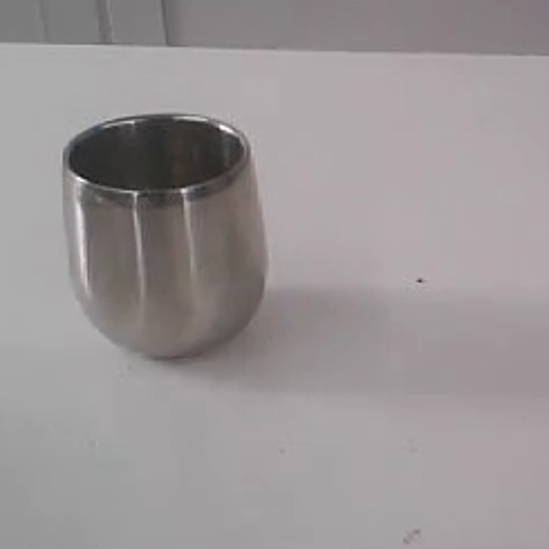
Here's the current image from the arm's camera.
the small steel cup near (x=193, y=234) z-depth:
39.6 centimeters
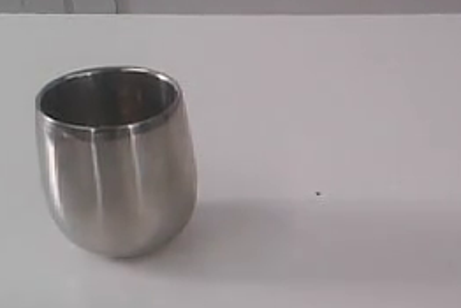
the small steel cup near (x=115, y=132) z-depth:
38.6 centimeters
